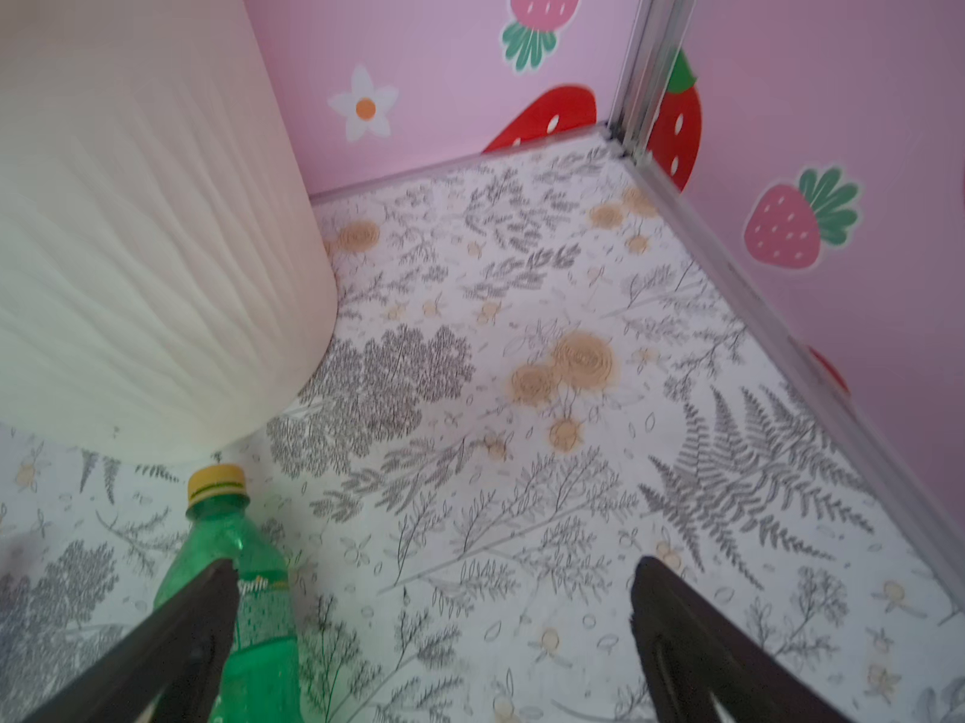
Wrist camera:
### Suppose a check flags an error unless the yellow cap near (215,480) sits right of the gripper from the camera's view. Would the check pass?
no

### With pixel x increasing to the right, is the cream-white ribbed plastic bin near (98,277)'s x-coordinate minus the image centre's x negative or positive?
negative

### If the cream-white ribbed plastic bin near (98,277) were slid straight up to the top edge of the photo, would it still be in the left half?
yes

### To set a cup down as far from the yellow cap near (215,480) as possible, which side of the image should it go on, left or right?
right

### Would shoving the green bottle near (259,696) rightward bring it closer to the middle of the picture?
yes

